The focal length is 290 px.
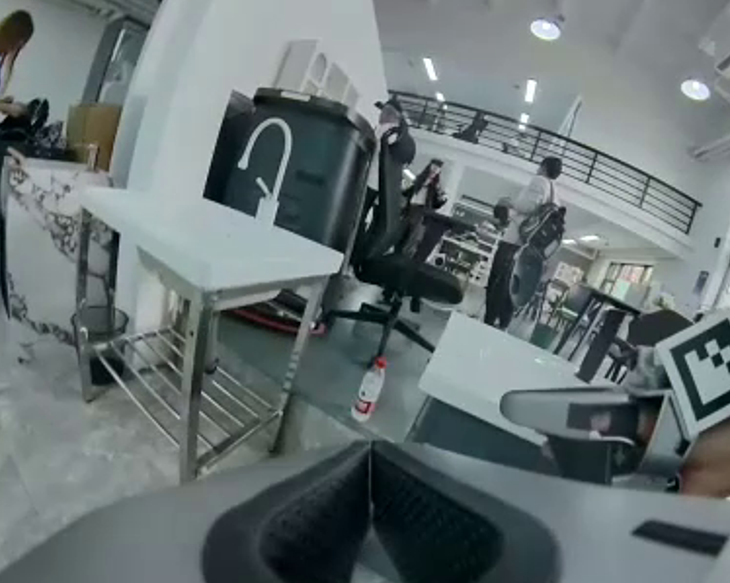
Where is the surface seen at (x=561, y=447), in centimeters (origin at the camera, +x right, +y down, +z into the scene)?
(16.4, 13.0, 20.3)

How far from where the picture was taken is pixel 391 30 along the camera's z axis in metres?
5.519

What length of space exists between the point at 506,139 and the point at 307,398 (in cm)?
657.3

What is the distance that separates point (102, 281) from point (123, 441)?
749 millimetres

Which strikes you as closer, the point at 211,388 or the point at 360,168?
the point at 211,388

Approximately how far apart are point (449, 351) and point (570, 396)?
0.283 meters

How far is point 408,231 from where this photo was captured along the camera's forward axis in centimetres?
391.7

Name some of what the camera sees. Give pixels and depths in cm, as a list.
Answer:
- bottle (367, 387): 91.4 cm

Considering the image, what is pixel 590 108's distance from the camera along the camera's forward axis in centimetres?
453.6

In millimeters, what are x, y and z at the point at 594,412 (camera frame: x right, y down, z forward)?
(170, 89, 177)

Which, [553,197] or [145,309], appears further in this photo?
[553,197]

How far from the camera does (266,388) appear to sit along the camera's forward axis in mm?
1020

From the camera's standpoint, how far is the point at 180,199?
37.20 inches

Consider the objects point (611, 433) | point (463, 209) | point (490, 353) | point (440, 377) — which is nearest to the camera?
point (611, 433)

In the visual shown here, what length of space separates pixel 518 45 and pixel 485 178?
2.951 metres

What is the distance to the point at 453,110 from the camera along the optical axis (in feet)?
19.359

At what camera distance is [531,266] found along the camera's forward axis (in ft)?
6.904

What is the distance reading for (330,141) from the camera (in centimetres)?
114.9
